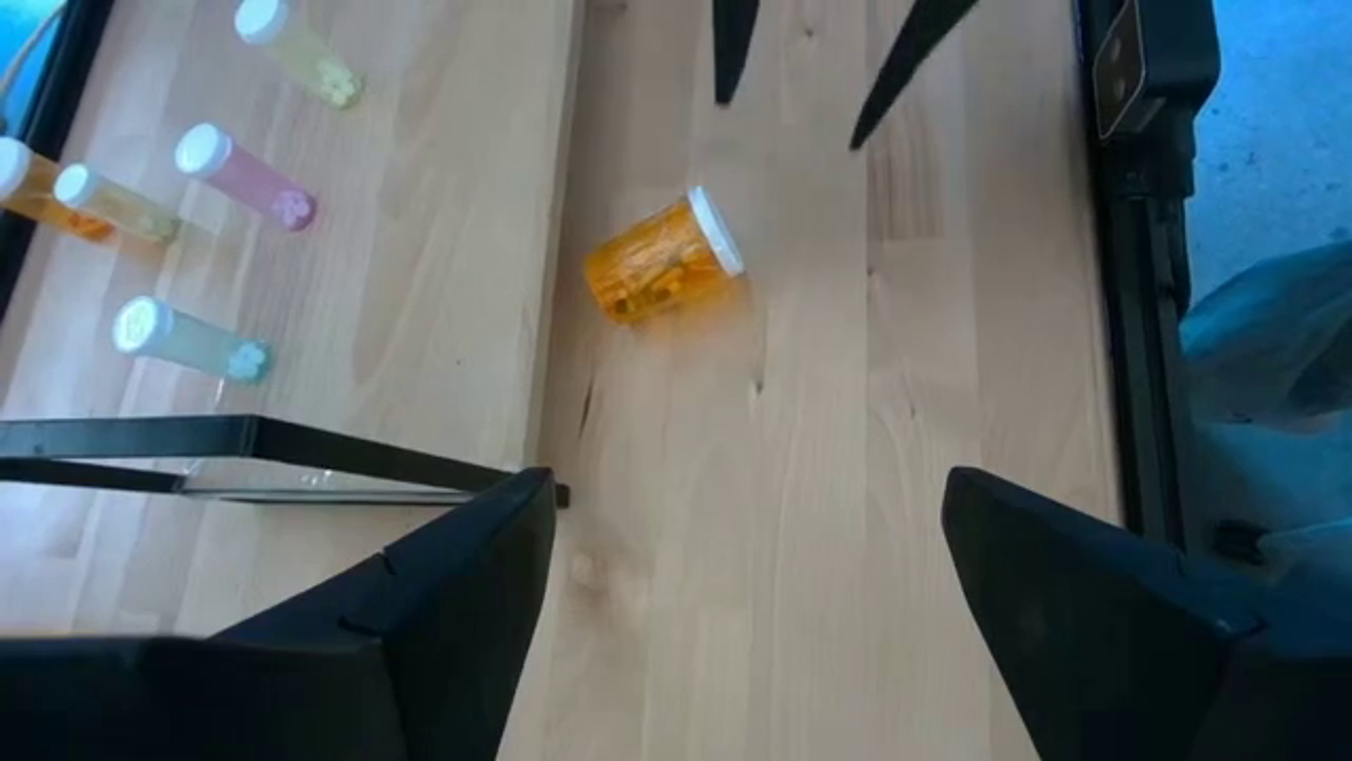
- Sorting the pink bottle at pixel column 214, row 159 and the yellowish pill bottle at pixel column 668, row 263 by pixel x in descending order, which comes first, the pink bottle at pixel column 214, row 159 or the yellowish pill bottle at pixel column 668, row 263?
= the yellowish pill bottle
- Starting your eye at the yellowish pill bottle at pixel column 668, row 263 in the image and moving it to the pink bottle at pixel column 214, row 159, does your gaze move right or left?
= left
